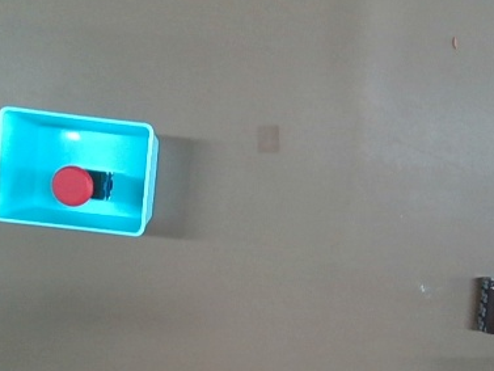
| the red button seen at <72, 188> est. width (cm) | 3.7 |
| depth to the red button seen at <72, 188> (cm) | 47.6 |
